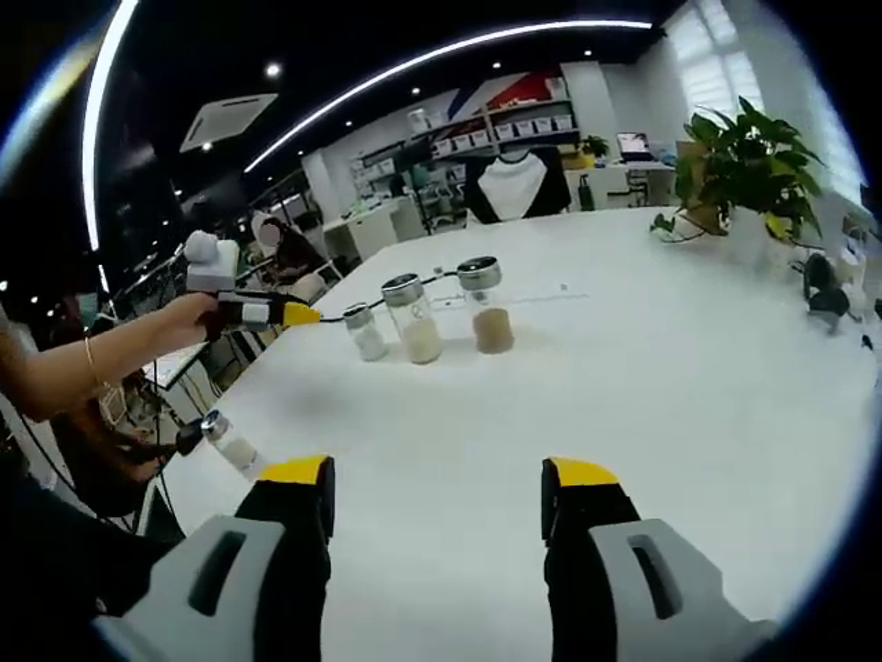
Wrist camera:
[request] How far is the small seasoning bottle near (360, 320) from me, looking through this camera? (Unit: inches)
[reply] Approx. 17.0 inches
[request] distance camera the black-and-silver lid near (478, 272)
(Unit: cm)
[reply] Approx. 34.2 centimeters
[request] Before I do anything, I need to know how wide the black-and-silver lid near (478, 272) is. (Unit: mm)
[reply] Approx. 53 millimeters
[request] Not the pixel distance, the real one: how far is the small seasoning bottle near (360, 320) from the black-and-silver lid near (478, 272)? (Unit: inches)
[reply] Approx. 7.7 inches
